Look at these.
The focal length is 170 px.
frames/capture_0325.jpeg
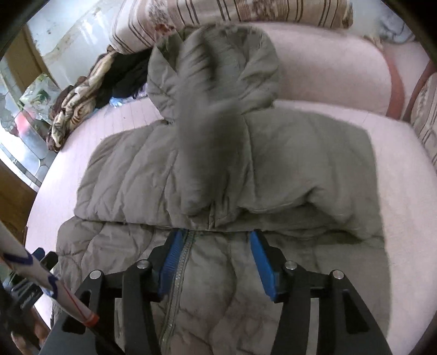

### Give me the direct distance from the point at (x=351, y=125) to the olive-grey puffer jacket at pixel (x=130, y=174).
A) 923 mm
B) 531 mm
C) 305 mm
C) 305 mm

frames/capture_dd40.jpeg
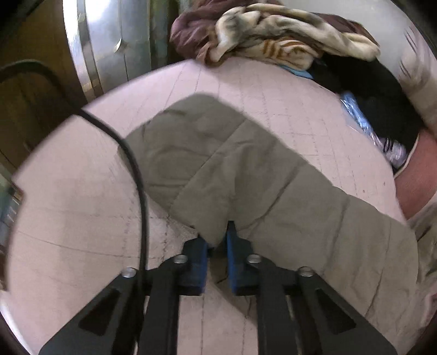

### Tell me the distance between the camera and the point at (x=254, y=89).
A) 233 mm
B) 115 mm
A) 233 mm

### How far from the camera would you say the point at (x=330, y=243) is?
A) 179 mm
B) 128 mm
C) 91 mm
B) 128 mm

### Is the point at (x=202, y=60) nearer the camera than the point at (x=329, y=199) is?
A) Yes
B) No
B) No

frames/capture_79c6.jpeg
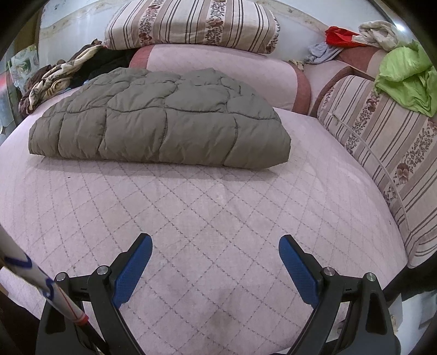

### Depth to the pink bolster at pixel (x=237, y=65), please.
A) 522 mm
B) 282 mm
A) 522 mm

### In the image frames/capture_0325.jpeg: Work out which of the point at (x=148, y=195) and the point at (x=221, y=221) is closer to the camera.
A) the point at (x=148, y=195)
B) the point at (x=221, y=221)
B) the point at (x=221, y=221)

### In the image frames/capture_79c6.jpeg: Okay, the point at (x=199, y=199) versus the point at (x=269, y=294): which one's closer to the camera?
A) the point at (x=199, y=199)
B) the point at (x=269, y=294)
B) the point at (x=269, y=294)

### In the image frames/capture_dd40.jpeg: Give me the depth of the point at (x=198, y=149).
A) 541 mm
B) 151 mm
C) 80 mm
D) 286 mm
B) 151 mm

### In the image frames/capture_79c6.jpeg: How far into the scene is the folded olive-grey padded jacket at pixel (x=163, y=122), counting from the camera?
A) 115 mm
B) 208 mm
B) 208 mm

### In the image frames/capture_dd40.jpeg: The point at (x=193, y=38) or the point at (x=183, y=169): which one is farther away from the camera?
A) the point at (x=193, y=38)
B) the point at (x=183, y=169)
A) the point at (x=193, y=38)

